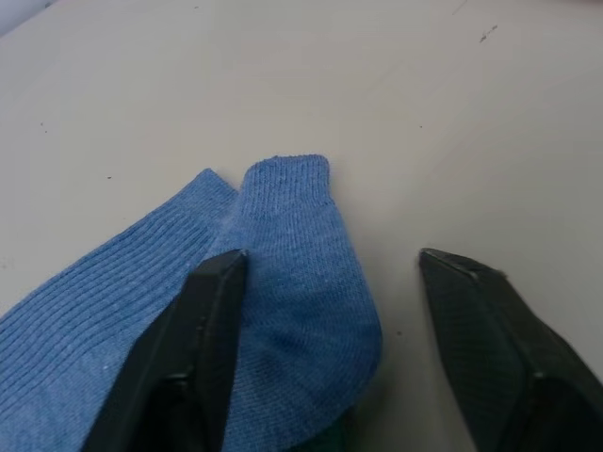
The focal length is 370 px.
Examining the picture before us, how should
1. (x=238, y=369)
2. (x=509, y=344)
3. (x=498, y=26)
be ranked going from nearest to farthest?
(x=509, y=344) → (x=238, y=369) → (x=498, y=26)

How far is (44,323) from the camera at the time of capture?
0.354ft

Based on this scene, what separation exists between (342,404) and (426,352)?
0.092ft

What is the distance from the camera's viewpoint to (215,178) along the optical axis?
128 mm

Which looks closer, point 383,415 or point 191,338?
point 191,338

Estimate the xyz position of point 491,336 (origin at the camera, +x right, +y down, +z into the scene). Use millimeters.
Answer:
(33, 20, 65)

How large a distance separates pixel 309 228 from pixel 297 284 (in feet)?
0.056

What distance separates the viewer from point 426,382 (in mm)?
91

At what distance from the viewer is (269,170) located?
4.54 inches

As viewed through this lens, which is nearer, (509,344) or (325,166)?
(509,344)

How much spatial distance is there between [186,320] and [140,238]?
0.205ft

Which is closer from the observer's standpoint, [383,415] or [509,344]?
[509,344]

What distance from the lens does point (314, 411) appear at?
0.255ft

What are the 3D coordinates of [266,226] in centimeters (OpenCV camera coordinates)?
(-1.0, 0.0, 10.6)

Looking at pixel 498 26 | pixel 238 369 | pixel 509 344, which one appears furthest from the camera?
pixel 498 26

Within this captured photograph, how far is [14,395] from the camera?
10.4 centimetres

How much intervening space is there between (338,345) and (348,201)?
0.052 m

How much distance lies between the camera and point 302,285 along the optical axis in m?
0.092

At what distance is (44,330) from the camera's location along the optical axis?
107mm

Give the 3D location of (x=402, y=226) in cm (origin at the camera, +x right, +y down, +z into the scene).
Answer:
(3.0, 0.0, 11.2)

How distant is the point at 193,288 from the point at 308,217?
0.042m

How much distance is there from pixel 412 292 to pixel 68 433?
9.6 cm

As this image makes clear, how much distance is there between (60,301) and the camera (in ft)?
0.361
